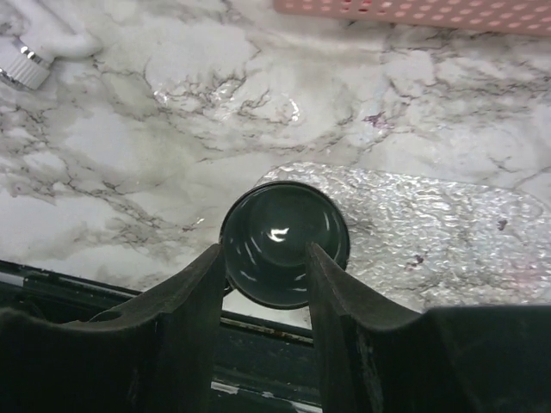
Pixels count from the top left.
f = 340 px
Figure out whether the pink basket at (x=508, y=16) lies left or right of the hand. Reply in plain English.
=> right
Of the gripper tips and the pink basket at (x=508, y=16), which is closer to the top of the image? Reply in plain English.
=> The pink basket at (x=508, y=16) is nearer the top of the image than the gripper tips.
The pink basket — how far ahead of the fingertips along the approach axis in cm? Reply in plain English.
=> 18.8 cm ahead.
